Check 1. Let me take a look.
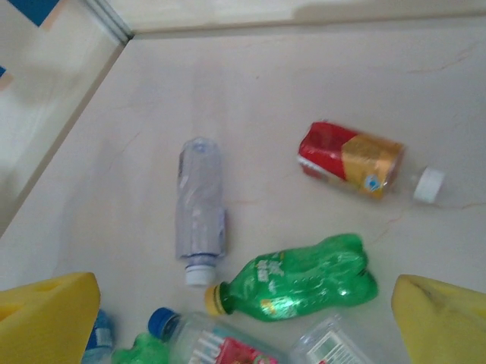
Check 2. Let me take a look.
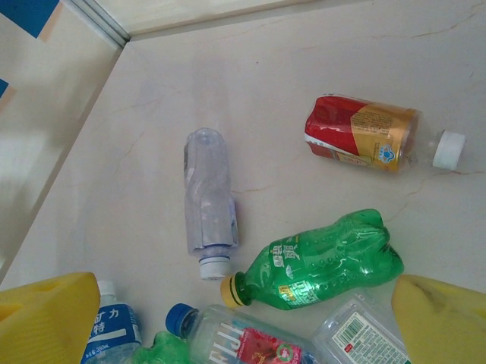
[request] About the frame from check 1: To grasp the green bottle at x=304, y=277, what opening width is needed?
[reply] 57 mm
